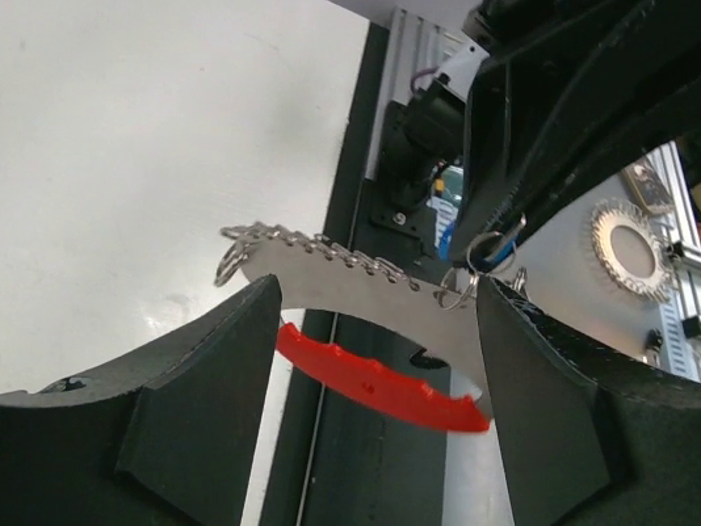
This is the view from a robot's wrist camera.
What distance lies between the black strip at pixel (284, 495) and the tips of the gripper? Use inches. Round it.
14
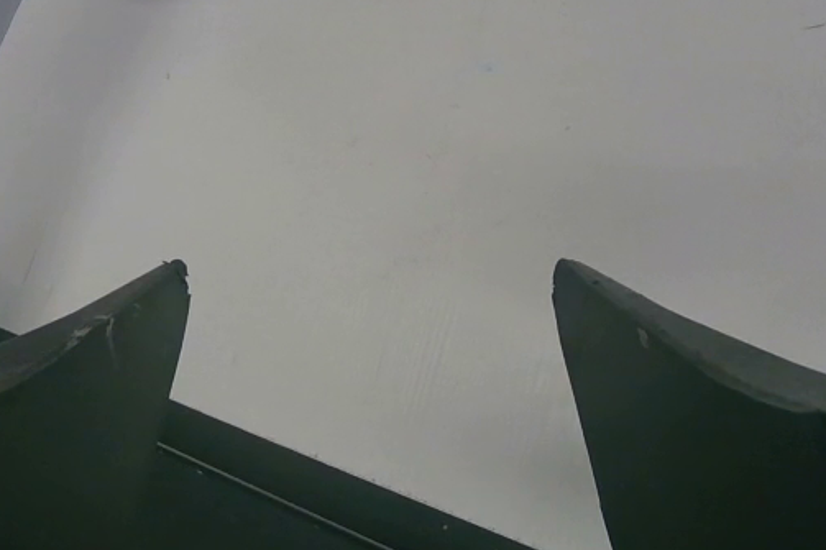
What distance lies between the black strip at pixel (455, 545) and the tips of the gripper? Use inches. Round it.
12
